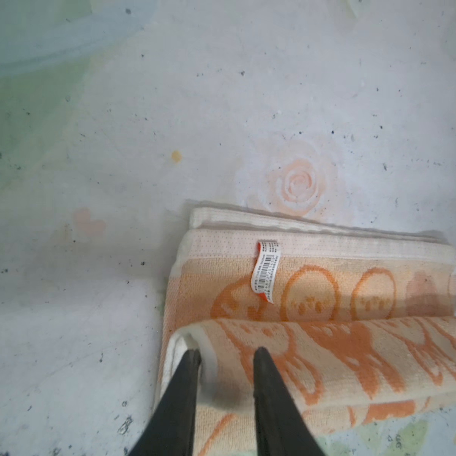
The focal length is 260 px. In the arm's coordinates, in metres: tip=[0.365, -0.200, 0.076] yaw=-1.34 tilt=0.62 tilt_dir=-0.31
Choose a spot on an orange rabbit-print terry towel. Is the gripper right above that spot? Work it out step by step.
Orange rabbit-print terry towel: pixel (361, 334)
Going straight down, the gripper lands at: (219, 360)
Gap right in the picture: about 0.103 m
Gap up in the picture: about -0.013 m, after correcting for the viewing angle (in raw pixels, the point is above the landing spot)
Picture right, in the arm's axes = (cos(yaw), sin(yaw)) = (cos(-1.34), sin(-1.34)) = (0.229, -0.973)
Picture up, in the arm's axes = (-sin(yaw), cos(yaw)) = (0.973, 0.229)
Move = gap right * picture right + gap up * picture up = 0.103 * (0.229, -0.973) + (-0.013) * (0.973, 0.229) = (0.011, -0.103) m
Target = tip + move = (0.365, -0.200) + (0.011, -0.103) = (0.376, -0.303) m
Distance to move = sqrt(0.011^2 + (-0.103)^2) = 0.104 m
Lined up (within 0.02 m)? 0.104 >= 0.02, so no
